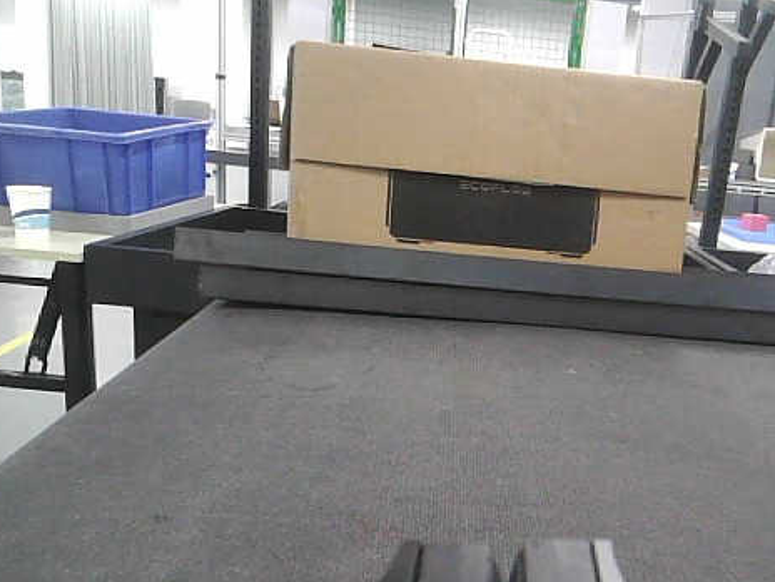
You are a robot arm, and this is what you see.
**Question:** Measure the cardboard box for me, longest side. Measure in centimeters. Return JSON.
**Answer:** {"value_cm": 46}

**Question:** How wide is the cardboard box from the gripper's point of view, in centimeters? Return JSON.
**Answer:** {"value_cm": 21}

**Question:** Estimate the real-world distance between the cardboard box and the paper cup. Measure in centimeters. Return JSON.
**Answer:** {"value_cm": 85}

